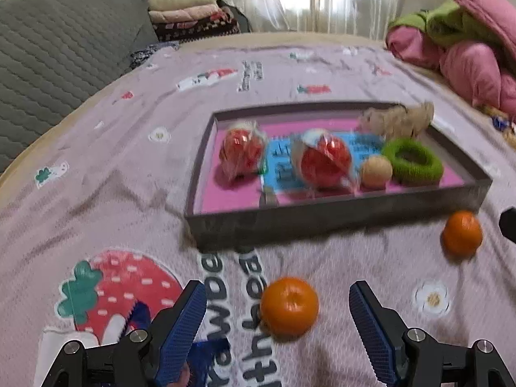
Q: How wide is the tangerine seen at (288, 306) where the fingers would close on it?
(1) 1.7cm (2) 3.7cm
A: 2
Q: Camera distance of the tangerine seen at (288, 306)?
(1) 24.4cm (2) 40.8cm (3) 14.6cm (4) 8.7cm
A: 3
